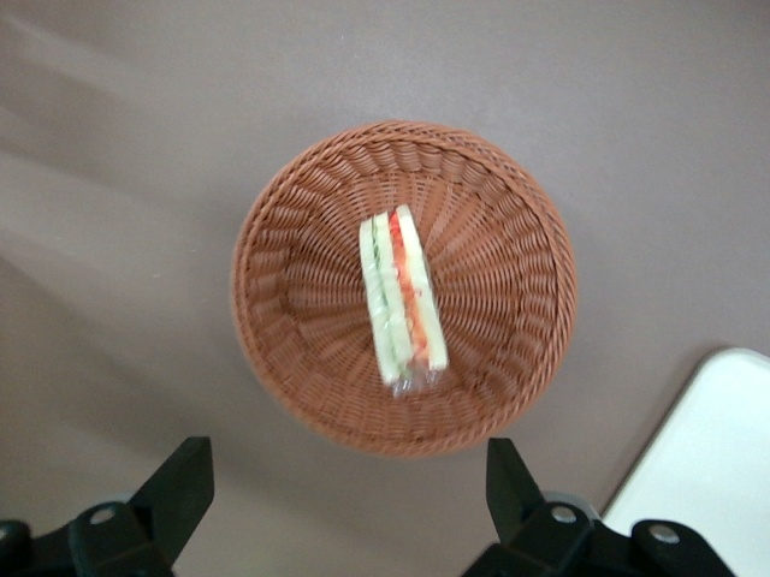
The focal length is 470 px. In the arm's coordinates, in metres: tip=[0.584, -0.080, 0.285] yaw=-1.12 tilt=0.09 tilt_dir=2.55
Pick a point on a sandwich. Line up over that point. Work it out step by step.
Sandwich: pixel (402, 301)
Going straight down, the gripper lands at: (391, 307)
Offset right in the picture ≈ 0.009 m
Offset up in the picture ≈ 0.005 m
Picture right, in the arm's axes = (cos(yaw), sin(yaw)) = (cos(-1.12), sin(-1.12)) = (0.436, -0.900)
Picture up, in the arm's axes = (-sin(yaw), cos(yaw)) = (0.900, 0.436)
Move = offset right * picture right + offset up * picture up = 0.009 * (0.436, -0.900) + 0.005 * (0.900, 0.436) = (0.008, -0.006) m
Goal = tip + move = (0.584, -0.080) + (0.008, -0.006) = (0.592, -0.086) m
Length of the move = sqrt(0.008^2 + (-0.006)^2) = 0.010 m
Already lined up (within 0.02 m)? 0.010 < 0.02, so yes
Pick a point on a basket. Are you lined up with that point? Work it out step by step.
Basket: pixel (289, 361)
Going straight down, the gripper lands at: (391, 307)
Offset right in the picture ≈ -0.100 m
Offset up in the picture ≈ -0.067 m
Picture right, in the arm's axes = (cos(yaw), sin(yaw)) = (cos(-1.12), sin(-1.12)) = (0.436, -0.900)
Picture up, in the arm's axes = (-sin(yaw), cos(yaw)) = (0.900, 0.436)
Move = offset right * picture right + offset up * picture up = -0.100 * (0.436, -0.900) + (-0.067) * (0.900, 0.436) = (-0.104, 0.061) m
Goal = tip + move = (0.584, -0.080) + (-0.104, 0.061) = (0.480, -0.019) m
Length of the move = sqrt((-0.104)^2 + 0.061^2) = 0.121 m
Lined up (within 0.02 m)? 0.121 >= 0.02, so no
